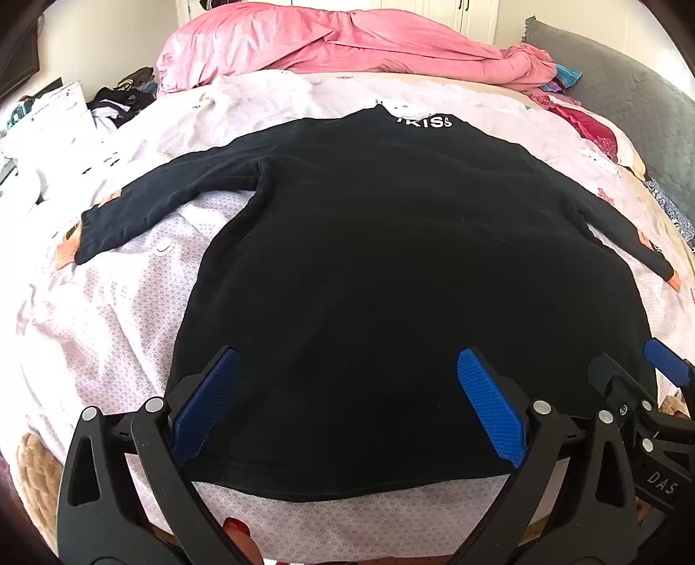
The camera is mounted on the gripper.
distance camera to the pale patterned bedsheet located at (122, 313) = 15 centimetres
z offset the surface at (179, 143) from the surface at (226, 365) = 24 centimetres
Distance (the pale patterned bedsheet located at (122, 313), the surface at (442, 417)) = 23 centimetres
depth of the surface at (305, 232) = 20 centimetres
the surface at (523, 179) depth = 28 centimetres
camera range to the surface at (295, 177) = 25 centimetres
